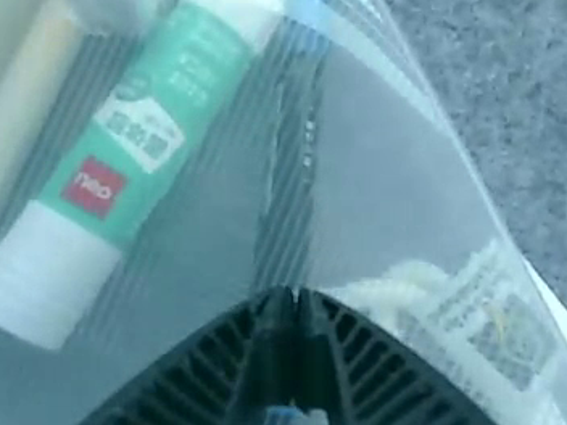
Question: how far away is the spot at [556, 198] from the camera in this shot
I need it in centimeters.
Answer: 15.2 cm

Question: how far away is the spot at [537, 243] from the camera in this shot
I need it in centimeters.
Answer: 15.0 cm

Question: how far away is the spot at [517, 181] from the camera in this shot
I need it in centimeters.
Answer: 15.2 cm

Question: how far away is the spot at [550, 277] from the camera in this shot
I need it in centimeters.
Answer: 14.9 cm

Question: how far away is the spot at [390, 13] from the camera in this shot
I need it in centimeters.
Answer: 15.2 cm

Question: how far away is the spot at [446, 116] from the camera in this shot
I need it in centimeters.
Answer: 15.0 cm

